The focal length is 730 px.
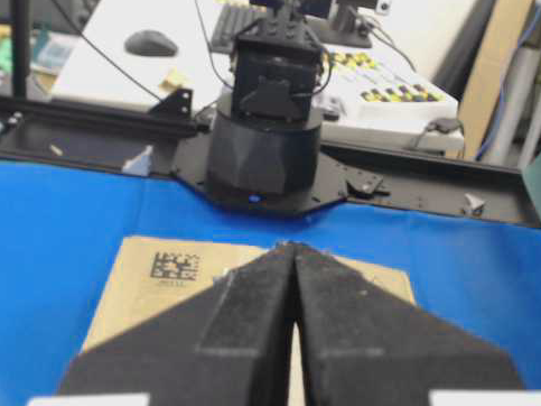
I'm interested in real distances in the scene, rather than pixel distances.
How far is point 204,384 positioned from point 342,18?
5.225ft

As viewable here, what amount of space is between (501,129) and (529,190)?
1.897 metres

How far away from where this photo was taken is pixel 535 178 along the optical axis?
0.922m

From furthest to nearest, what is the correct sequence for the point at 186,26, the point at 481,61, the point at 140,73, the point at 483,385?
the point at 481,61 → the point at 186,26 → the point at 140,73 → the point at 483,385

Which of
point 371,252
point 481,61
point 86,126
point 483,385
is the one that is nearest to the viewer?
point 483,385

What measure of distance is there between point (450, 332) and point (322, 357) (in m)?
0.024

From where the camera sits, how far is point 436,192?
914mm

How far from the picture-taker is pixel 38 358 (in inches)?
21.43

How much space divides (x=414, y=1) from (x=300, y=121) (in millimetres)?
1950

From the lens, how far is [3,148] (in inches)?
33.05

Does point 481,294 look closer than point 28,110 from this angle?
Yes

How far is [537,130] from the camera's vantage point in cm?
268.6

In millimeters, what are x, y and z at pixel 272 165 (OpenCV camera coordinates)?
(3, -40, 778)

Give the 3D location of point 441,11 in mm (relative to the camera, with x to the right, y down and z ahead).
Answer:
(609, -678, 2595)

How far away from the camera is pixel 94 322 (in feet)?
1.399

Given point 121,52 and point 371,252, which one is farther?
point 121,52

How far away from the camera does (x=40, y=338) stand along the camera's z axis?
1.849ft

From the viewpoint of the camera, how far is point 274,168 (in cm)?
78.0

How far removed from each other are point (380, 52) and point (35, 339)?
3.573 ft

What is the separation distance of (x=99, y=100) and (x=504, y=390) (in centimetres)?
100.9

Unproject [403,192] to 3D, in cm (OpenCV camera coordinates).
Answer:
(16.5, -1.3, 90.0)

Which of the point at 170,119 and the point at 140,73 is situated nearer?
the point at 170,119

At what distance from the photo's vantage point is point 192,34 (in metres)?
1.393
